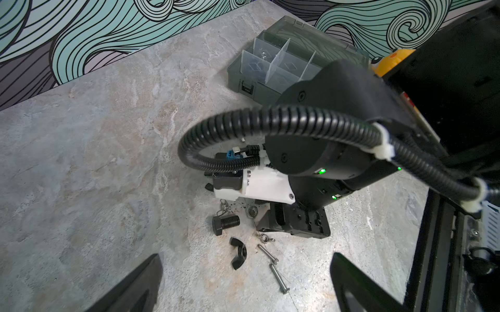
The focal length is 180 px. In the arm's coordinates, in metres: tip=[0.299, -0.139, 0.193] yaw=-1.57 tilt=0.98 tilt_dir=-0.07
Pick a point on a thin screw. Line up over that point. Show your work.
Thin screw: at (285, 289)
Spot straight below the gripper: (233, 261)
Error right in the image ≈ 0.076 m
Error up in the image ≈ -0.034 m
Image right, in the arm's axes = (cos(yaw), sin(yaw)) = (cos(-1.57), sin(-1.57)) = (0.001, -1.000)
Image up, in the arm's axes = (-sin(yaw), cos(yaw)) = (1.000, 0.001)
Move = error right × image right + error up × image up = 0.076 × (0.001, -1.000) + (-0.034) × (1.000, 0.001) = (-0.034, -0.076) m
New position = tip + move = (0.299, -0.139) + (-0.034, -0.076) = (0.265, -0.215) m
Length of the move = √((-0.034)² + (-0.076)²) = 0.083 m
Lined up already (within 0.02 m)? 0.083 ≥ 0.02, so no
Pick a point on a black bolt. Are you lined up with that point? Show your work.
Black bolt: at (221, 223)
Spot straight below the gripper: (233, 261)
Error right in the image ≈ -0.020 m
Error up in the image ≈ 0.047 m
Image right, in the arm's axes = (cos(yaw), sin(yaw)) = (cos(-1.57), sin(-1.57)) = (0.001, -1.000)
Image up, in the arm's axes = (-sin(yaw), cos(yaw)) = (1.000, 0.001)
Move = error right × image right + error up × image up = -0.020 × (0.001, -1.000) + 0.047 × (1.000, 0.001) = (0.047, 0.020) m
New position = tip + move = (0.299, -0.139) + (0.047, 0.020) = (0.346, -0.119) m
Length of the move = √(0.047² + 0.020²) = 0.051 m
Lined up (within 0.02 m)? 0.051 ≥ 0.02, so no
